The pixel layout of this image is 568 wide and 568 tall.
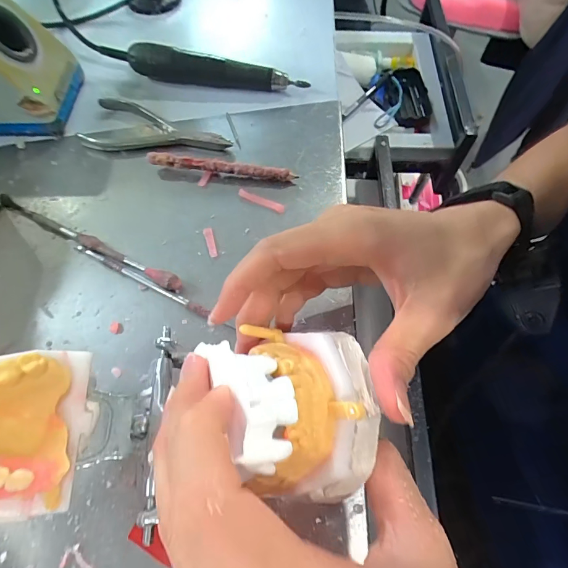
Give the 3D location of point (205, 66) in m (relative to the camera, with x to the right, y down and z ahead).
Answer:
(-0.073, -0.203, 0.334)

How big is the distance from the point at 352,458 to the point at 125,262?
0.201m

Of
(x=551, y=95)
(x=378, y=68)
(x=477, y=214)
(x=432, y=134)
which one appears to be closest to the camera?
(x=477, y=214)

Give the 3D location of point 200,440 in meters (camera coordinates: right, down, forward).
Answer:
(-0.021, 0.040, 0.092)

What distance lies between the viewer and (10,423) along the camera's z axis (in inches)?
6.28

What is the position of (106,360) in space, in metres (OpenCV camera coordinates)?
(-0.114, 0.049, 0.230)

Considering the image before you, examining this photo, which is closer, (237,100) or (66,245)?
(66,245)

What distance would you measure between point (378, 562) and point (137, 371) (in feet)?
0.564

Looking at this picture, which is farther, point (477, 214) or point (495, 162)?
point (495, 162)

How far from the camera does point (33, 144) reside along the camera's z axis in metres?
0.317

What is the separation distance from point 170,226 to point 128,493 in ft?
0.585

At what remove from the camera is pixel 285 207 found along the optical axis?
28.3cm

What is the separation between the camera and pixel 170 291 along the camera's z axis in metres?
0.246

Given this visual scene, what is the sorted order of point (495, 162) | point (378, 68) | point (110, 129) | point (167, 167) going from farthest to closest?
1. point (495, 162)
2. point (378, 68)
3. point (110, 129)
4. point (167, 167)

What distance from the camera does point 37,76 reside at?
29.5 centimetres

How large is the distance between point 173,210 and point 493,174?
120.9cm

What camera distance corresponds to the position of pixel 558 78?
34.80 inches

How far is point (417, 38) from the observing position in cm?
59.6

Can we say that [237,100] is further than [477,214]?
Yes

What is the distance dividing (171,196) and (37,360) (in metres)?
0.167

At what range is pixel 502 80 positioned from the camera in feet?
4.932

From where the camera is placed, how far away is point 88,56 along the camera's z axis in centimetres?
37.0

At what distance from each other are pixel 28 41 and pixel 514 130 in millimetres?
1189
